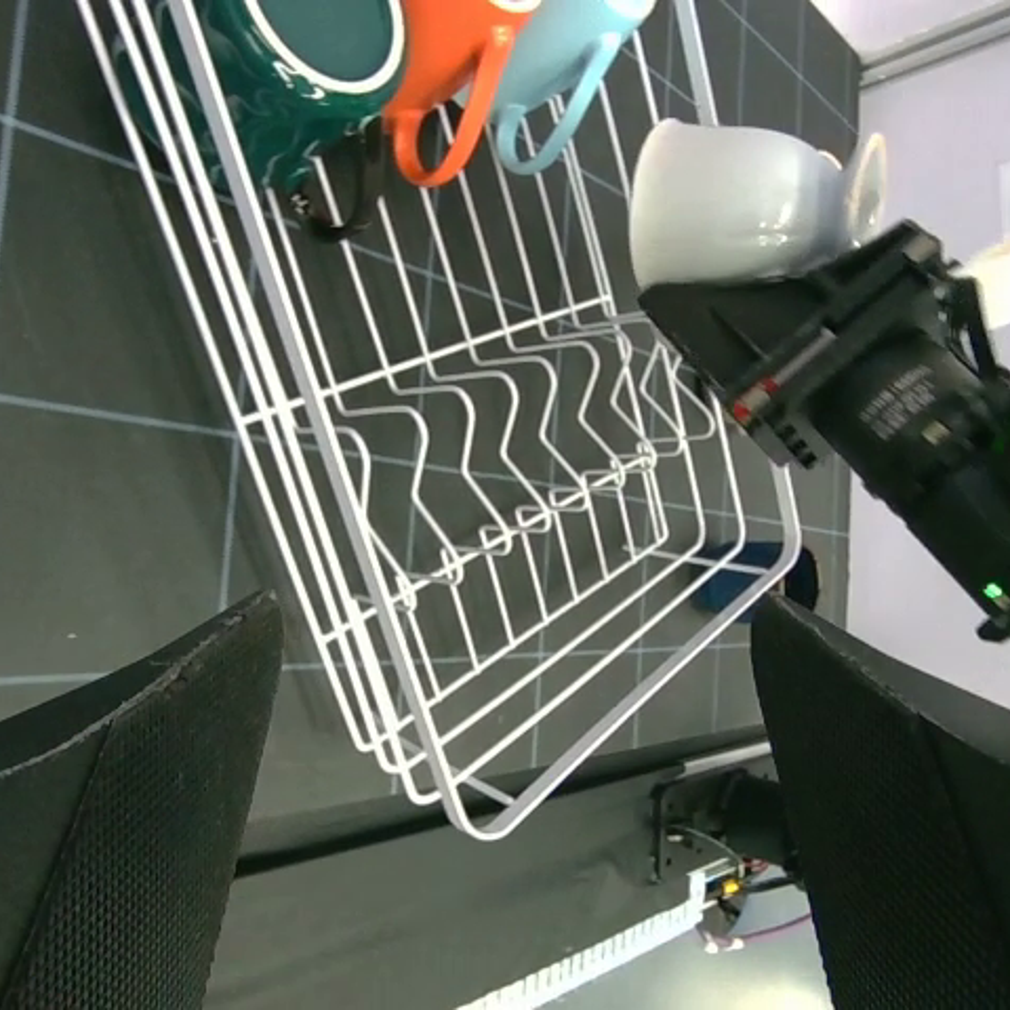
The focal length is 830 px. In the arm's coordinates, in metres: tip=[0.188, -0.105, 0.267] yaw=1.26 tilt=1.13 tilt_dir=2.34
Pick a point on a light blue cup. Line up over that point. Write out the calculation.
Light blue cup: at (571, 41)
Spot straight below the gripper: (66, 576)
Error right in the picture ≈ 0.183 m
Error up in the picture ≈ 0.255 m
Picture right, in the arm's axes = (cos(yaw), sin(yaw)) = (cos(1.26), sin(1.26)) = (0.306, 0.952)
Picture up, in the arm's axes = (-sin(yaw), cos(yaw)) = (-0.952, 0.306)
Move = error right · picture right + error up · picture up = 0.183 · (0.306, 0.952) + 0.255 · (-0.952, 0.306) = (-0.187, 0.252) m
New position = tip + move = (0.188, -0.105) + (-0.187, 0.252) = (0.001, 0.147) m
Length of the move = √((-0.187)² + 0.252²) = 0.314 m
Lined up before the move (within 0.02 m)? 0.314 ≥ 0.02, so no
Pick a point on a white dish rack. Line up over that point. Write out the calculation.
White dish rack: at (581, 537)
Spot straight below the gripper: (66, 576)
Error right in the picture ≈ 0.314 m
Error up in the picture ≈ 0.018 m
Picture right, in the arm's axes = (cos(yaw), sin(yaw)) = (cos(1.26), sin(1.26)) = (0.306, 0.952)
Picture up, in the arm's axes = (-sin(yaw), cos(yaw)) = (-0.952, 0.306)
Move = error right · picture right + error up · picture up = 0.314 · (0.306, 0.952) + 0.018 · (-0.952, 0.306) = (0.079, 0.304) m
New position = tip + move = (0.188, -0.105) + (0.079, 0.304) = (0.267, 0.199) m
Length of the move = √(0.079² + 0.304²) = 0.314 m
Lined up before the move (within 0.02 m)? 0.314 ≥ 0.02, so no
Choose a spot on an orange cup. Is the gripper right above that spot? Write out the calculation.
Orange cup: at (459, 41)
Spot straight below the gripper: (66, 576)
Error right in the picture ≈ 0.111 m
Error up in the picture ≈ 0.221 m
Picture right, in the arm's axes = (cos(yaw), sin(yaw)) = (cos(1.26), sin(1.26)) = (0.306, 0.952)
Picture up, in the arm's axes = (-sin(yaw), cos(yaw)) = (-0.952, 0.306)
Move = error right · picture right + error up · picture up = 0.111 · (0.306, 0.952) + 0.221 · (-0.952, 0.306) = (-0.176, 0.173) m
New position = tip + move = (0.188, -0.105) + (-0.176, 0.173) = (0.012, 0.068) m
Length of the move = √((-0.176)² + 0.173²) = 0.247 m
Lined up (within 0.02 m)? 0.247 ≥ 0.02, so no
